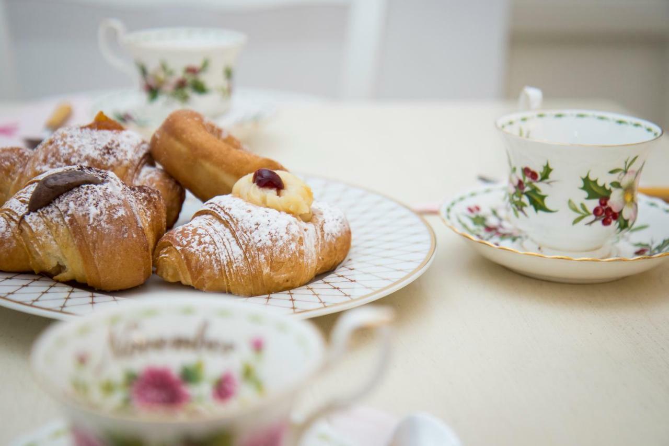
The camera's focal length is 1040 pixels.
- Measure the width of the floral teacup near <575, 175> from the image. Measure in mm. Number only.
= 72
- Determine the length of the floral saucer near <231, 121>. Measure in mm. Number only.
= 161
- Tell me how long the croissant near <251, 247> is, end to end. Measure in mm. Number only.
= 88
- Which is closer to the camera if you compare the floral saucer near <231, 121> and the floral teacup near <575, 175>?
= floral teacup
